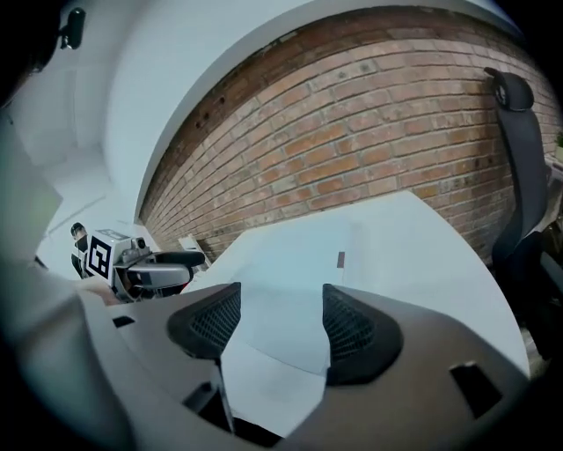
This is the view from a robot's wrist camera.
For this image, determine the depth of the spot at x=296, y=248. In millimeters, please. 410 millimeters
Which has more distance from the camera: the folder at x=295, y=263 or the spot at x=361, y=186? The spot at x=361, y=186
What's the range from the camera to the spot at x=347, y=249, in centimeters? 31.0 centimeters
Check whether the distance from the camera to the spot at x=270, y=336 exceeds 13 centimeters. Yes
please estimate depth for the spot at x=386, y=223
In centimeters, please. 30.7 centimeters
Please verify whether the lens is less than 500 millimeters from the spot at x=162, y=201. No
